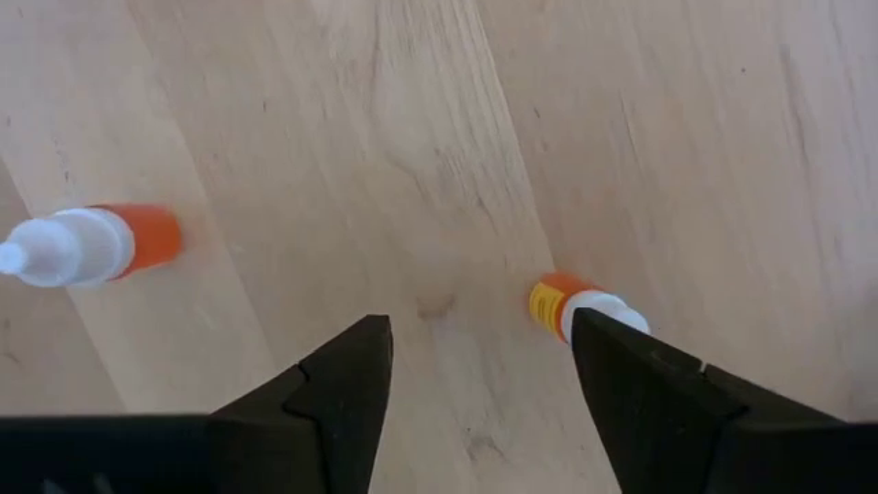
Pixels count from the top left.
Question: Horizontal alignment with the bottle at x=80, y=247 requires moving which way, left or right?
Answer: To line up with the bottle at x=80, y=247, the gripper must shift left.

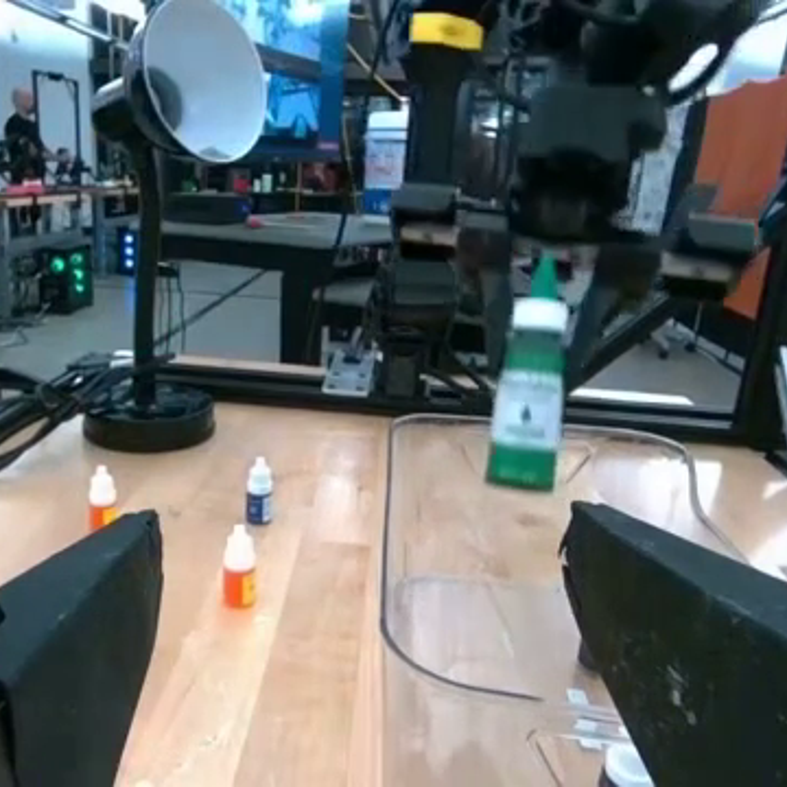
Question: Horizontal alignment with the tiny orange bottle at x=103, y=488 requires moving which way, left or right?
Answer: To line up with the tiny orange bottle at x=103, y=488, the gripper must shift left.

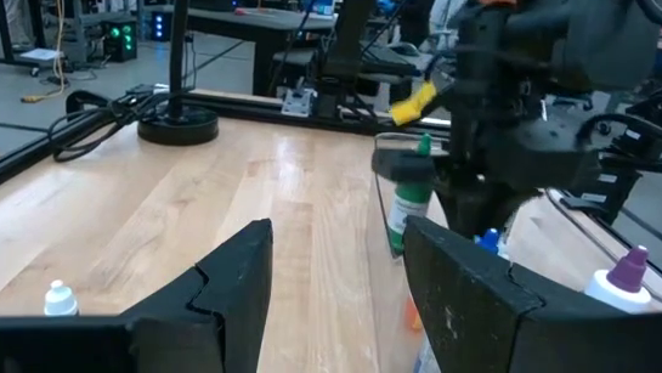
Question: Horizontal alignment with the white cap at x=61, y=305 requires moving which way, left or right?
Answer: To line up with the white cap at x=61, y=305, the gripper must shift left.

